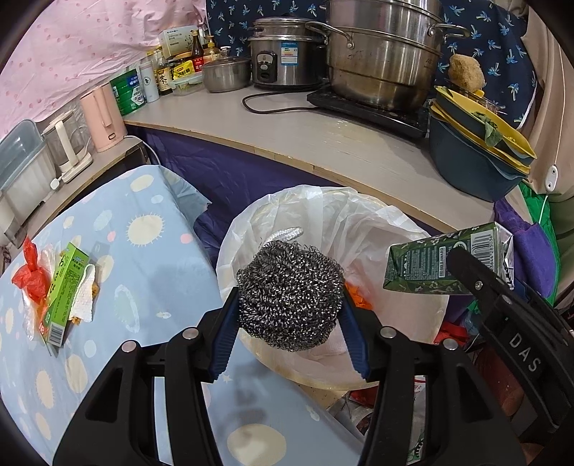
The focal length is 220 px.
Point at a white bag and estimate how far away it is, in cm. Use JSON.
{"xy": [362, 222], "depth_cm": 29.4}
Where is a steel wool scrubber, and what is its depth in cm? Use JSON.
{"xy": [289, 292], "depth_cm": 9.7}
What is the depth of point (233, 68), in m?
0.565
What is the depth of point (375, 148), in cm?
35.8
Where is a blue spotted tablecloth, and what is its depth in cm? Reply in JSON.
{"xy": [143, 251], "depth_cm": 25.8}
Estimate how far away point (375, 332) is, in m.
0.074
